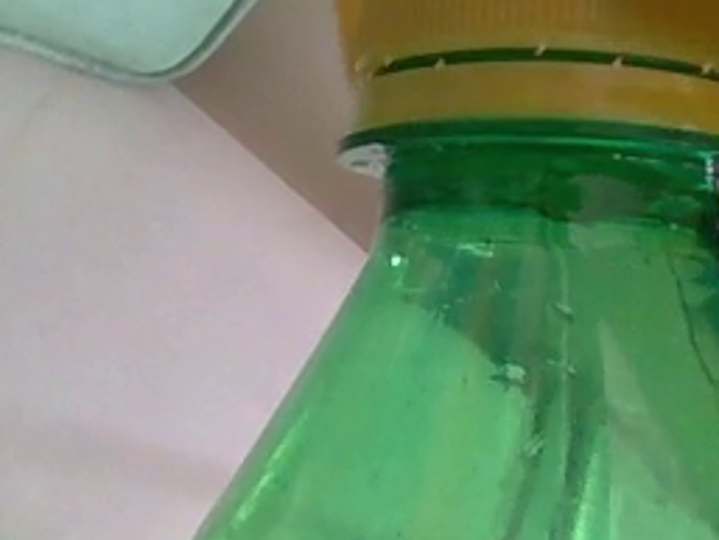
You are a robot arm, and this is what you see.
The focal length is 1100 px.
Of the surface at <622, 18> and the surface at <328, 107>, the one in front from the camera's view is the surface at <622, 18>.
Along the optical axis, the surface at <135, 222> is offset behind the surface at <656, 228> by 49.8 cm.
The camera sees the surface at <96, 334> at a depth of 51.8 cm.
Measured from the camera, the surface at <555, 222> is 7.6 cm away.
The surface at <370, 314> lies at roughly 8.0 cm from the camera.
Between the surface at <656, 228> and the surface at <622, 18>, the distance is 1.5 cm.
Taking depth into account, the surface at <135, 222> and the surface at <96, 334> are 7.7 cm apart.
